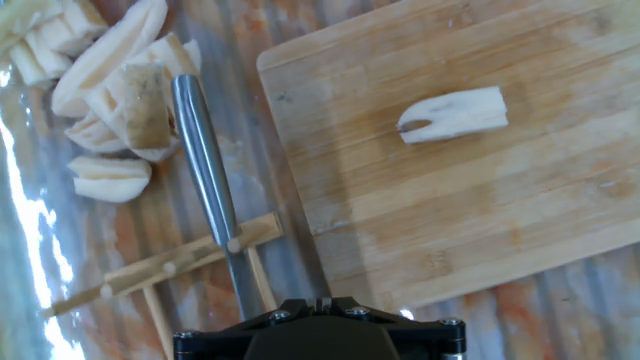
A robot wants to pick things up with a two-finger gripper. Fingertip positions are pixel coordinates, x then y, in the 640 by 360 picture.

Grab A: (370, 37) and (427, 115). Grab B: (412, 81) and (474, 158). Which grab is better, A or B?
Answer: B

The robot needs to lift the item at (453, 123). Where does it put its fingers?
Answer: [[439, 84], [451, 152]]

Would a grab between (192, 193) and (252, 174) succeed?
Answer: Yes

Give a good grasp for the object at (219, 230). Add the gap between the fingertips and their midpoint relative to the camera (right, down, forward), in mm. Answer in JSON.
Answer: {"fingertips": [[199, 209], [255, 195]], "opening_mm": 42, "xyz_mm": [-69, 12, 323]}

